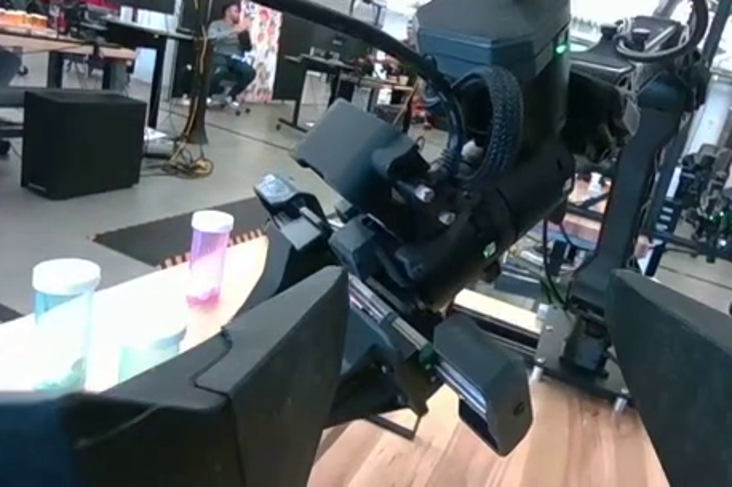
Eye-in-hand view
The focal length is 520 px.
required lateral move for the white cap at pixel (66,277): left
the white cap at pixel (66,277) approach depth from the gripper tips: 120 mm
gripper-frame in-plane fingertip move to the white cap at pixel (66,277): 189 mm left; 61 mm down
